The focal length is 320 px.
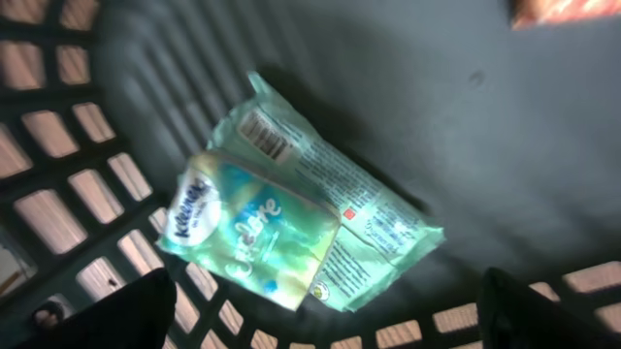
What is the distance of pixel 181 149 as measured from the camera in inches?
7.29

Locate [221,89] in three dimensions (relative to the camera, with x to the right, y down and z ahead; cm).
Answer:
(-5.0, -4.7, 17.3)

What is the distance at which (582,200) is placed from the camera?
0.172 metres

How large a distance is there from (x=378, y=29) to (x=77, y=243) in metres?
0.167

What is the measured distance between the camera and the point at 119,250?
0.482 feet

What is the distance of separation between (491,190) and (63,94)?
22.3 cm

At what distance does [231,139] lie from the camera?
164 millimetres

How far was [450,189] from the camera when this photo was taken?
0.180 meters

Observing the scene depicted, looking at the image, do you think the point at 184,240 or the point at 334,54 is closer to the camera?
the point at 184,240

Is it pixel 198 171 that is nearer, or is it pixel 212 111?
pixel 198 171

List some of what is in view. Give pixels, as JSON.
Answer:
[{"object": "dark mesh basket", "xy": [485, 115]}, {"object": "orange packet", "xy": [562, 10]}]

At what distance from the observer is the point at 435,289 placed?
0.195 metres

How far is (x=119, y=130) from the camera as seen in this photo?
0.558 feet

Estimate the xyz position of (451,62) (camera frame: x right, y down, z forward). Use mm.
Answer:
(70, -57, 157)

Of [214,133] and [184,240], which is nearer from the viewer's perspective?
[184,240]

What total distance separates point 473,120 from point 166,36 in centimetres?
16.8

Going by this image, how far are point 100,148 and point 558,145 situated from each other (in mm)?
237

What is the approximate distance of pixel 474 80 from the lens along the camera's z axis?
6.27 inches
